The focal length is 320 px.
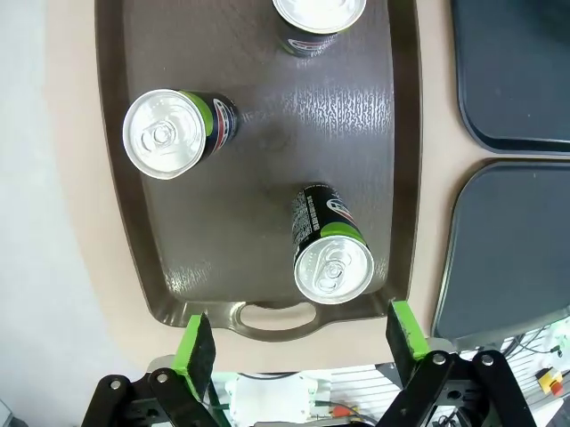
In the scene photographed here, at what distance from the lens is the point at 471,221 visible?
322 millimetres

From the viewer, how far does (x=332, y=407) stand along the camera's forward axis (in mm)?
612

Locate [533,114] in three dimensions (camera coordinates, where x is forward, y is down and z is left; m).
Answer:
(0.274, -0.117, -0.280)

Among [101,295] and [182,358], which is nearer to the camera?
[182,358]

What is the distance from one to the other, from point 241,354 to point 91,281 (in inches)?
8.55

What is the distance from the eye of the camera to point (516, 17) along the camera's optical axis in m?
0.233

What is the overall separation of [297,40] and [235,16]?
102mm

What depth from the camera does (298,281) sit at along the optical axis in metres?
0.203

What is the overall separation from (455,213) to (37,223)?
0.496 m

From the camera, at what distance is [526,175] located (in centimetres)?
30.2

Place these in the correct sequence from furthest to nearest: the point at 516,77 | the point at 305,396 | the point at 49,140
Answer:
the point at 305,396, the point at 49,140, the point at 516,77

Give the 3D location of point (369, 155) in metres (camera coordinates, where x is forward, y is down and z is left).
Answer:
(0.294, -0.059, -0.079)

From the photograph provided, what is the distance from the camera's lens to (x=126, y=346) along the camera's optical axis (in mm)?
397

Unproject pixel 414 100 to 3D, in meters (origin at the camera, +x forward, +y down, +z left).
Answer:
(0.263, -0.106, -0.117)

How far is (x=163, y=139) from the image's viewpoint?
17.0 centimetres

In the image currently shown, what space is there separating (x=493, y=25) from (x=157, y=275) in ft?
1.485

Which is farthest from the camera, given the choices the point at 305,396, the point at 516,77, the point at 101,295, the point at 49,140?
the point at 305,396

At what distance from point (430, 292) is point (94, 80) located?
444 millimetres

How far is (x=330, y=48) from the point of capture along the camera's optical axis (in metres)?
0.257

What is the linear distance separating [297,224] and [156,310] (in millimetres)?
202

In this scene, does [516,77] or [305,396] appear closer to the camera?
[516,77]

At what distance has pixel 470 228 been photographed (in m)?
0.326

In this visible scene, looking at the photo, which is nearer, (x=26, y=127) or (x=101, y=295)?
(x=26, y=127)
